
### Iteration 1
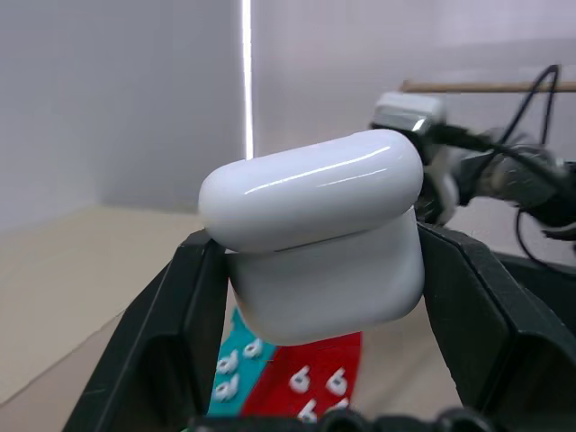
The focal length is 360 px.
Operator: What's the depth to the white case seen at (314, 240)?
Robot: Approx. 81 mm
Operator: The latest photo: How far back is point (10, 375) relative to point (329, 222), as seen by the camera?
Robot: Approx. 252 mm

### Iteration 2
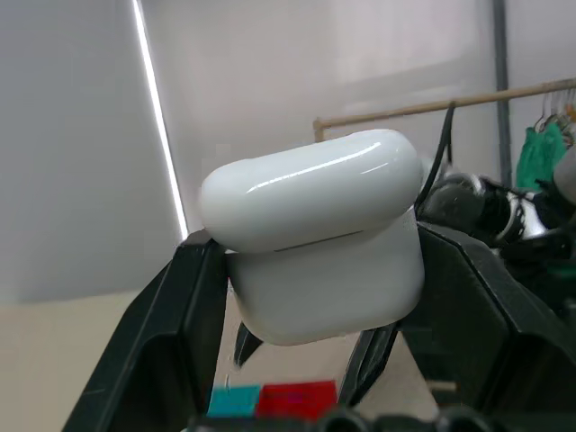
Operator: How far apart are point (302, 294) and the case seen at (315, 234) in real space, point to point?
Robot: Approx. 17 mm

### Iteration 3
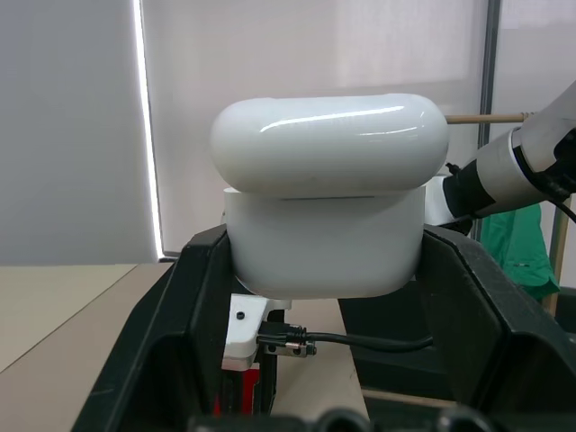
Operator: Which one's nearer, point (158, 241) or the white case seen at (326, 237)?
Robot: The white case seen at (326, 237)
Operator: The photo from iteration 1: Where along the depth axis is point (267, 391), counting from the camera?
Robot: Approx. 300 mm
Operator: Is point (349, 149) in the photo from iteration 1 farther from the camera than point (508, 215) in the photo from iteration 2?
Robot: No

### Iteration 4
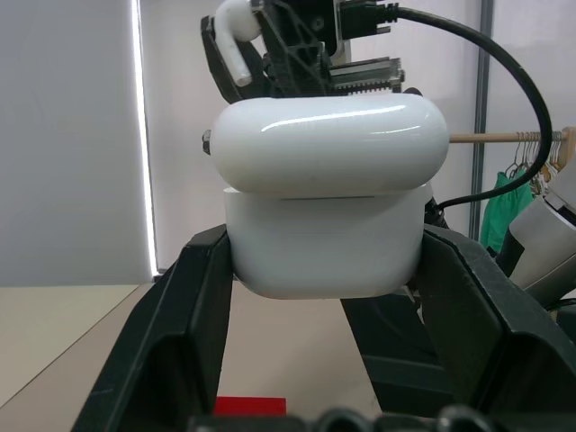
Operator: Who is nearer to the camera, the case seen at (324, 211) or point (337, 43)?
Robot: The case seen at (324, 211)
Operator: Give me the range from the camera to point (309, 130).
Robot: Approx. 69 mm

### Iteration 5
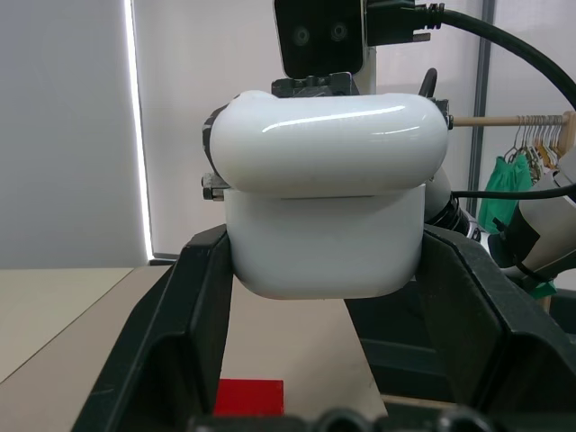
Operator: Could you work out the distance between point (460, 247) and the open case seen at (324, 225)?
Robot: Approx. 31 mm
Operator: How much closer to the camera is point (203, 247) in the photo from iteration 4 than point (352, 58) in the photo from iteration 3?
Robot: 913 mm
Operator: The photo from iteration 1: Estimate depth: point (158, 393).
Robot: Approx. 64 mm
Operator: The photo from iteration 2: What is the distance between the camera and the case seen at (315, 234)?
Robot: Approx. 80 mm
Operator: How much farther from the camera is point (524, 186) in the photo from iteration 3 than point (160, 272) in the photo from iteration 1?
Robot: 204 mm
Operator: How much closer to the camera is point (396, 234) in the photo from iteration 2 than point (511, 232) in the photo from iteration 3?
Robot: 766 mm
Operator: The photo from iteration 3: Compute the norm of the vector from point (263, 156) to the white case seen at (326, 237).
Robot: Approx. 27 mm
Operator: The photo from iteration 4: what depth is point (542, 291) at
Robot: Approx. 289 mm
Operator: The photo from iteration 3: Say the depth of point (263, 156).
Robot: Approx. 71 mm
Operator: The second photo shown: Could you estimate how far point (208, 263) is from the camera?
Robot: Approx. 79 mm
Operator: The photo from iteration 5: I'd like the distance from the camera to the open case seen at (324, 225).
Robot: Approx. 87 mm
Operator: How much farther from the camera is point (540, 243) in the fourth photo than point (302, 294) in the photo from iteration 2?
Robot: 194 mm
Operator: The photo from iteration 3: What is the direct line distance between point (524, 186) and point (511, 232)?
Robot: Approx. 676 mm
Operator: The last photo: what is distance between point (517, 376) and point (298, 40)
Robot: Approx. 155 mm
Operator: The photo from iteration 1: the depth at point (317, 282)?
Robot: Approx. 87 mm
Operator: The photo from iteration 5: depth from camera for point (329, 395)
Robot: Approx. 332 mm
